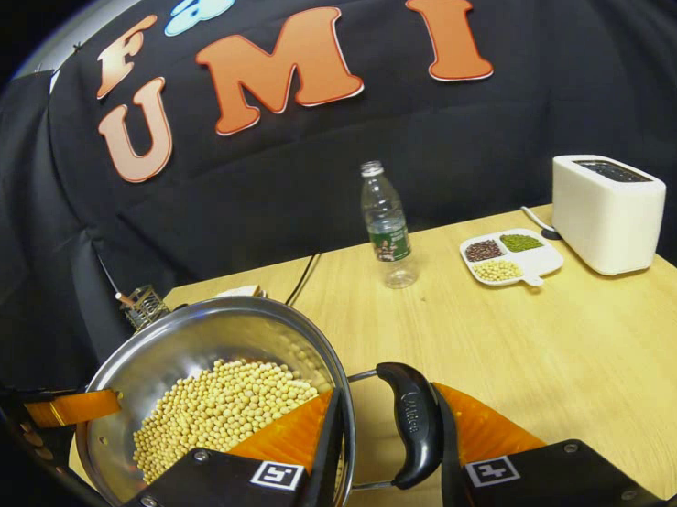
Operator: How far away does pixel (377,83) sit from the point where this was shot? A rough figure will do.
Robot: 53 centimetres, roughly.
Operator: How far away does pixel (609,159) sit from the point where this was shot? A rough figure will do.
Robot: 33 centimetres, roughly.
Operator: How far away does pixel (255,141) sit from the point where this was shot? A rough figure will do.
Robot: 61 centimetres, roughly.
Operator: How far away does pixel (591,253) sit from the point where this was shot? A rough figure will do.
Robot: 30 centimetres, roughly.
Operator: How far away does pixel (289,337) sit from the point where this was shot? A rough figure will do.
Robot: 18 centimetres, roughly.
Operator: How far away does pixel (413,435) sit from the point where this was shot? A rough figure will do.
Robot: 8 centimetres, roughly.
